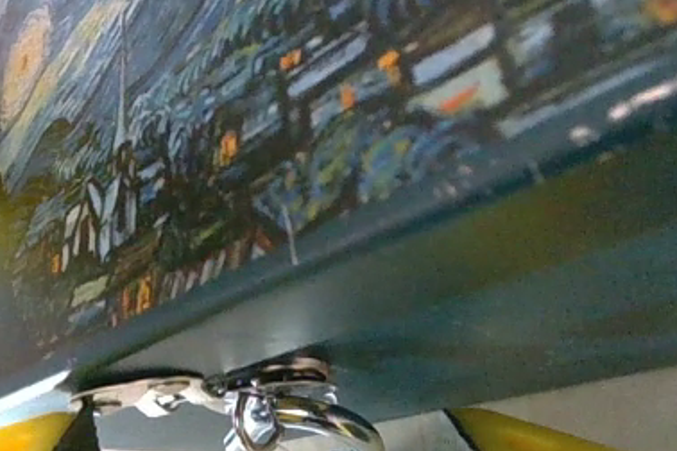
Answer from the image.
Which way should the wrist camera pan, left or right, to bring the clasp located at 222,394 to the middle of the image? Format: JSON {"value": "left"}
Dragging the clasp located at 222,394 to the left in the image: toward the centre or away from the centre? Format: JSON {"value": "away from the centre"}
